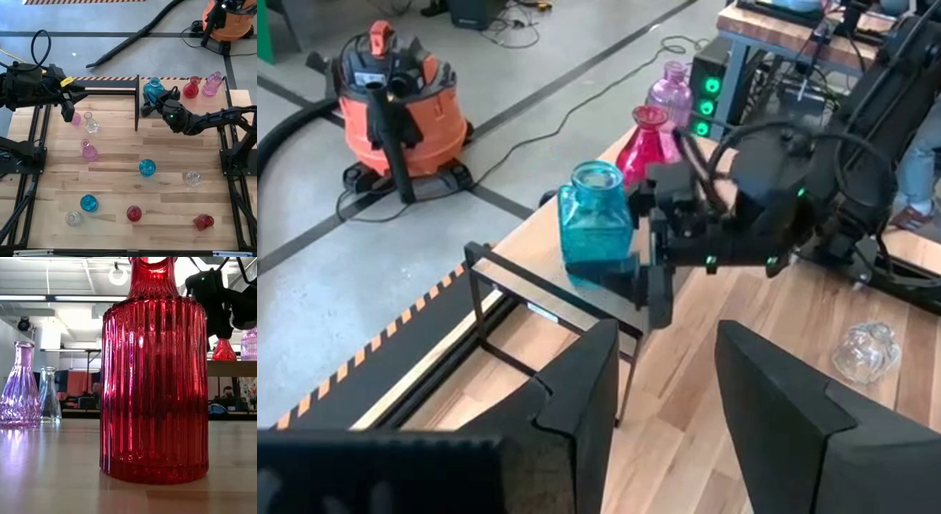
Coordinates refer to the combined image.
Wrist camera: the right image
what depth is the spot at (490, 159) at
2.340 m

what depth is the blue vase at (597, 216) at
0.424 m

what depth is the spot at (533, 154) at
2.387 m

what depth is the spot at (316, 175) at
2.131 m

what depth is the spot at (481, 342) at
0.599 m

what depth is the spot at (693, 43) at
3.576 m

